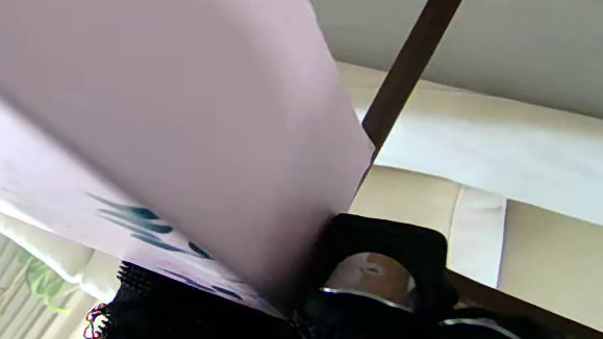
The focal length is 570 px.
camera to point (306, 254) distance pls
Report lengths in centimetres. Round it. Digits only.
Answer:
12
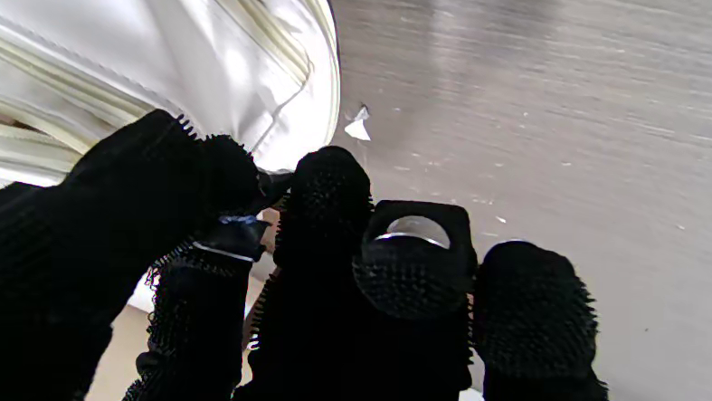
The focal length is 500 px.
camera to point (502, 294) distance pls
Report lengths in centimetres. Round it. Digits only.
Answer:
10
